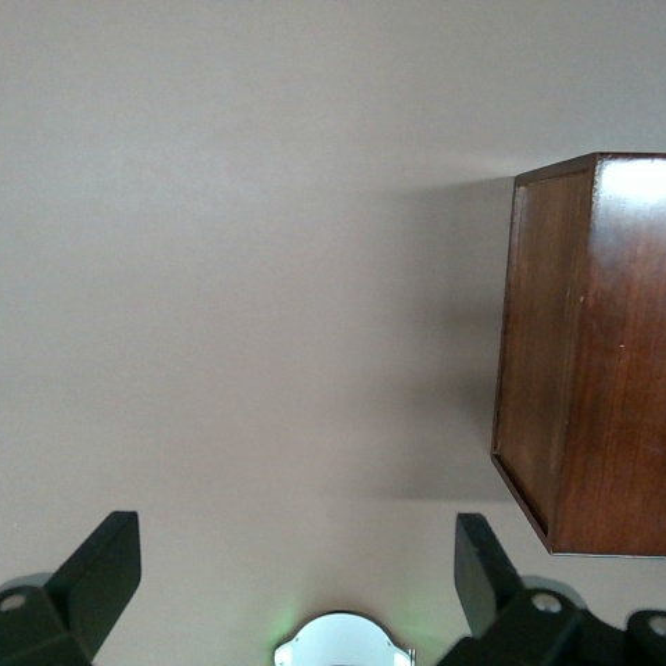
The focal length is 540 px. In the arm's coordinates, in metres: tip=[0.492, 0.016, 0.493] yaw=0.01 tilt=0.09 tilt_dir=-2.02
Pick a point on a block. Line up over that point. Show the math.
Block: at (633, 426)
Going straight down, the gripper lands at: (337, 322)
Offset right in the picture ~ 0.252 m
Offset up in the picture ~ -0.064 m
Picture right, in the arm's axes = (cos(yaw), sin(yaw)) = (cos(0.01), sin(0.01)) = (1.000, 0.010)
Picture up, in the arm's axes = (-sin(yaw), cos(yaw)) = (-0.010, 1.000)
Move = offset right * picture right + offset up * picture up = 0.252 * (1.000, 0.010) + (-0.064) * (-0.010, 1.000) = (0.253, -0.061) m
Goal = tip + move = (0.492, 0.016) + (0.253, -0.061) = (0.745, -0.045) m
Length of the move = sqrt(0.253**2 + (-0.061)**2) = 0.260 m
Lined up before moving (within 0.02 m)? 0.260 >= 0.02, so no
